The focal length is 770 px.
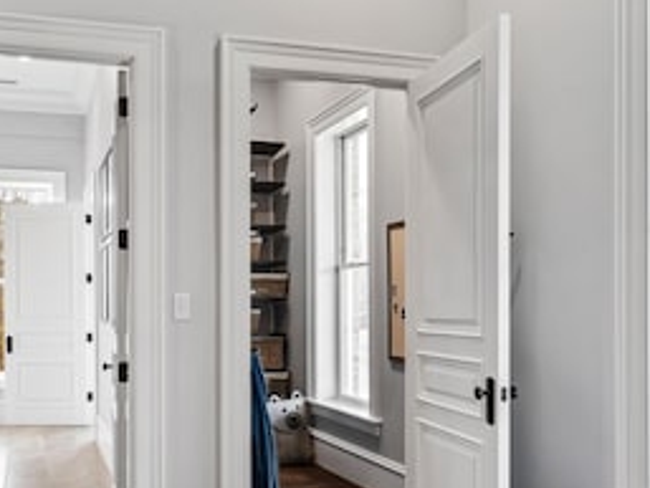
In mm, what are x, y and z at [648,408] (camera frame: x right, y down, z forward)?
(1081, 564, 2706)

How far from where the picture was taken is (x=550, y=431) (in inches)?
125

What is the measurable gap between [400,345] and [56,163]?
4673 mm

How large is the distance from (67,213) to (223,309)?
15.1 ft

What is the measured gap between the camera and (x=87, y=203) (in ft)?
24.2

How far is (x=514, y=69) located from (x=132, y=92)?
162 cm

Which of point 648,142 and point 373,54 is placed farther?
point 373,54

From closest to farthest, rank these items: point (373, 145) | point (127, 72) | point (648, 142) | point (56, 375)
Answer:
point (648, 142) → point (127, 72) → point (373, 145) → point (56, 375)

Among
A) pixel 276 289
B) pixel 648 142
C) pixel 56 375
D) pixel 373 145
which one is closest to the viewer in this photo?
pixel 648 142

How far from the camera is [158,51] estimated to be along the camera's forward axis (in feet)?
10.6

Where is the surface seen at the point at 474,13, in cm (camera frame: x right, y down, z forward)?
(67, -106, 380)

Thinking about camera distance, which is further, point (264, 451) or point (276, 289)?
point (276, 289)

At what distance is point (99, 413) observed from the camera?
255 inches

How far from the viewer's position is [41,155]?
24.7 feet

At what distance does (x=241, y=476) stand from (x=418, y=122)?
68.5 inches

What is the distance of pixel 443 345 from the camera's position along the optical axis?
3167 millimetres

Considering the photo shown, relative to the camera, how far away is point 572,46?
314 cm

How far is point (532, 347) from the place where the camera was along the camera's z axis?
3.30 metres

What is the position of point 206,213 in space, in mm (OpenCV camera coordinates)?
(-517, -126, 3269)

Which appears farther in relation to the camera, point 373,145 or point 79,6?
point 373,145

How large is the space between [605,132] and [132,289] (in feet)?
6.26

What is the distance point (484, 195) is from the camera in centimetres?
290

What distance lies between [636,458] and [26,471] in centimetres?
395
